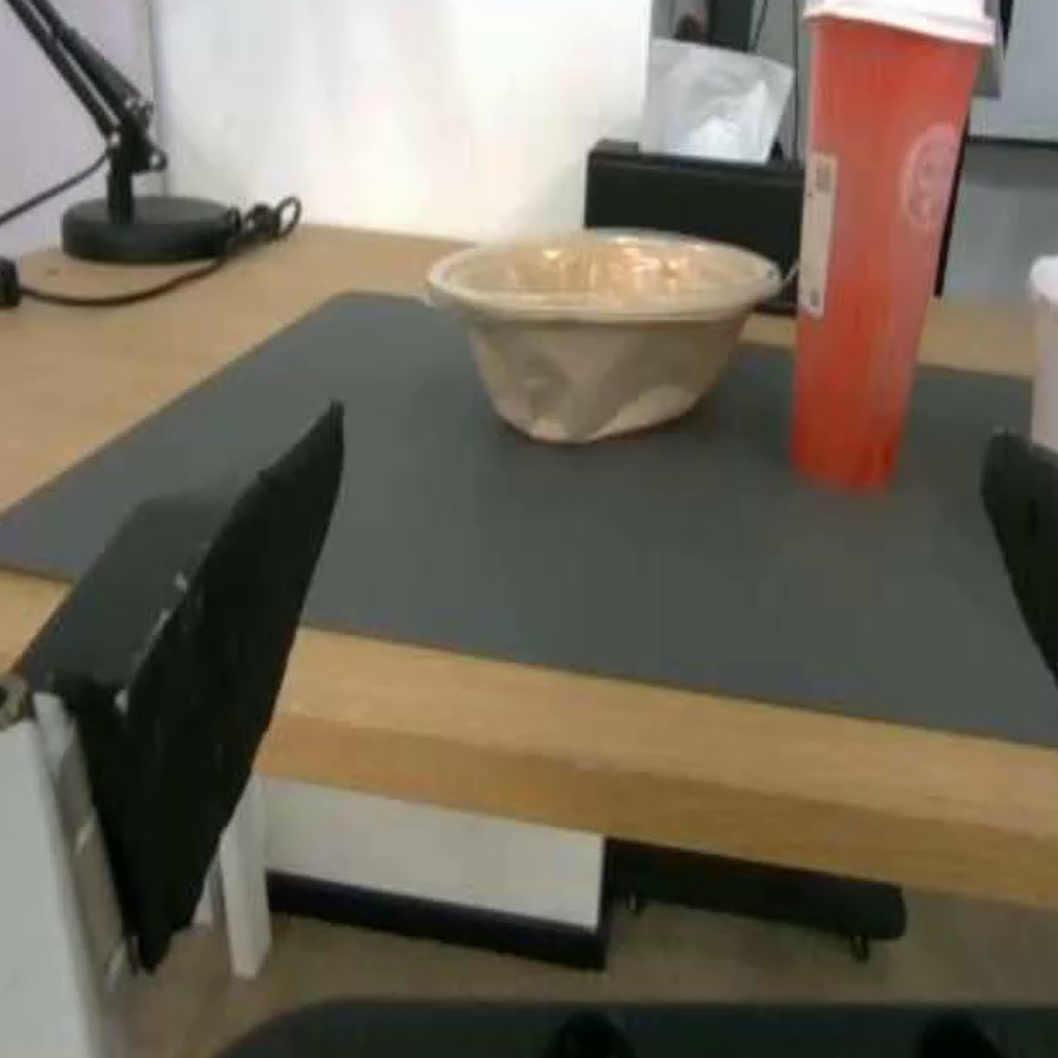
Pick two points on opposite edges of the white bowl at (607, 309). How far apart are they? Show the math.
Actual size ≈ 12.5 cm
Edges: (596, 231), (625, 431)
Size in pixels = √((625 − 596)² + (431 − 231)²) = 202 px
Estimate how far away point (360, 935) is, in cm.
120.5
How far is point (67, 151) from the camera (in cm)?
90.2
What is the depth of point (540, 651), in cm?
30.4
